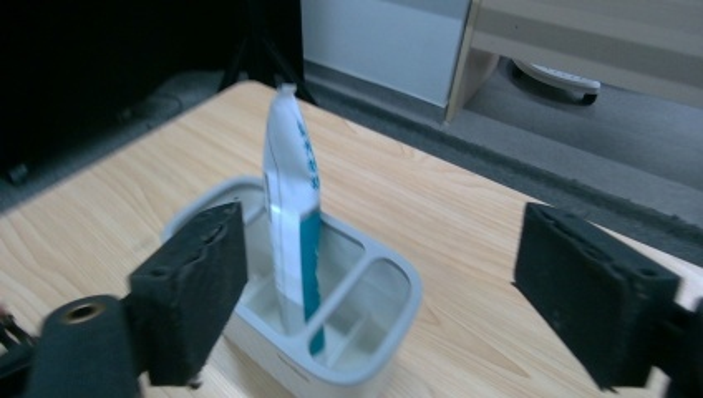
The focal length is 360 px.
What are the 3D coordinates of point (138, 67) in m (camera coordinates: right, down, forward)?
(-0.812, -0.503, 1.368)

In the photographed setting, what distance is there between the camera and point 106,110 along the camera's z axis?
1.365 metres

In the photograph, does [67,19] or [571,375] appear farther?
[67,19]

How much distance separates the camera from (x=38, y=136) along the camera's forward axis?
123.0cm

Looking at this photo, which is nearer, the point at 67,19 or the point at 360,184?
the point at 360,184

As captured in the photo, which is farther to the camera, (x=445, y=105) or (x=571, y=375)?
(x=445, y=105)

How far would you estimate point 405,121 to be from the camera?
1.503m

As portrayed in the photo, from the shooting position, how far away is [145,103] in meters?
1.621

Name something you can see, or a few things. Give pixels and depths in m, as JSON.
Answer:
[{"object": "holder", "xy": [382, 359], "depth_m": 0.163}, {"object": "tube", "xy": [294, 189], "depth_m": 0.207}]

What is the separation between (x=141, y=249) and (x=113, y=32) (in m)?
1.255

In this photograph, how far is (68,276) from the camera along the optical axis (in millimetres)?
322

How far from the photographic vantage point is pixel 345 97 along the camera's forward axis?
5.399 ft

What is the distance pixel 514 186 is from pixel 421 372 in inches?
45.91

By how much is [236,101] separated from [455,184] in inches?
12.93

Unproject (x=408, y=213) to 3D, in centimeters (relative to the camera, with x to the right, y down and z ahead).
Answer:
(6.0, 1.5, 37.6)

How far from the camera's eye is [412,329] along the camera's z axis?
290 mm

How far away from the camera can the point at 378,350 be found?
166 mm

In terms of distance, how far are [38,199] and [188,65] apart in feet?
4.348
